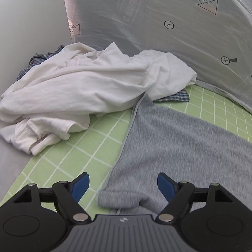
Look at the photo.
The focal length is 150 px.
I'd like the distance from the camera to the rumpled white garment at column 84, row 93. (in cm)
About 22.5 cm from the camera.
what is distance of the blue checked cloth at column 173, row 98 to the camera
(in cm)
Somewhere near 32.6 cm.
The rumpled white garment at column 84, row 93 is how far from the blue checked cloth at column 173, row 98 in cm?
That's roughly 20.7 cm.
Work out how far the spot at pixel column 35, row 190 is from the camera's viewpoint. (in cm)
Depth: 7.6 cm.
